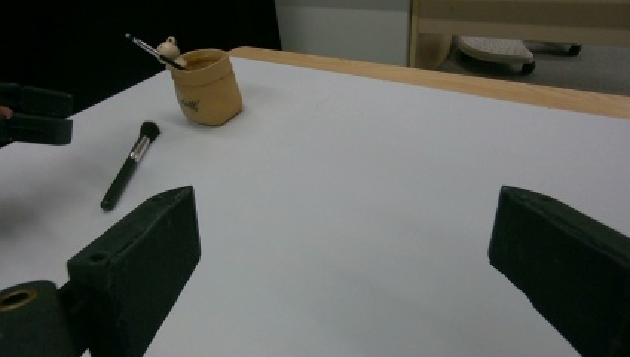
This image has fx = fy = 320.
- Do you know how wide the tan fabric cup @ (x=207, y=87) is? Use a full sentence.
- For the tan fabric cup @ (x=207, y=87), the width is 7.7 cm.
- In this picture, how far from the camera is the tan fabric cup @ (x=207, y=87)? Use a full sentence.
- The tan fabric cup @ (x=207, y=87) appears at a camera distance of 38.5 cm.
